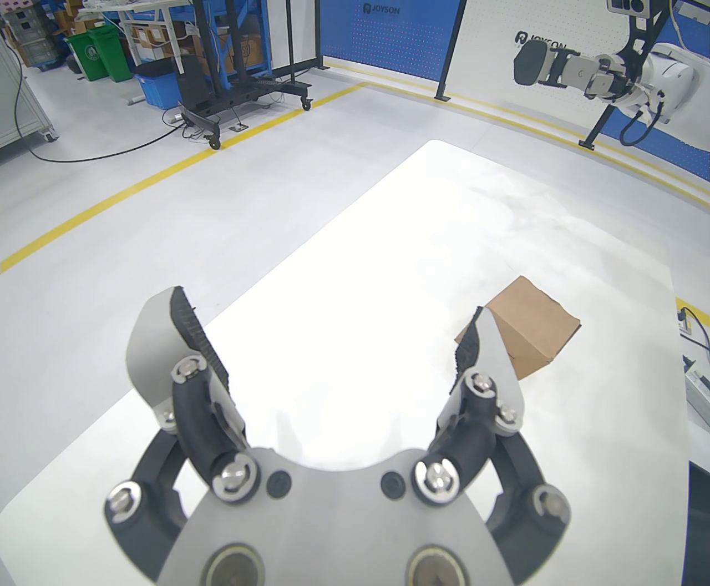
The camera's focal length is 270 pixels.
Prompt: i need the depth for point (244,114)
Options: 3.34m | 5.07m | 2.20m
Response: 2.20m

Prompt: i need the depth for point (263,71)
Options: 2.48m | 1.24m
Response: 2.48m

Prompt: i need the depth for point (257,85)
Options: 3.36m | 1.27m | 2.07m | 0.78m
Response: 2.07m

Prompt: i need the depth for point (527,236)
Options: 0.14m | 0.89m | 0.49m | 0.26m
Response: 0.49m

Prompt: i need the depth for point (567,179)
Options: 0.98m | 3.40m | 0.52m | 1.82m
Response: 1.82m

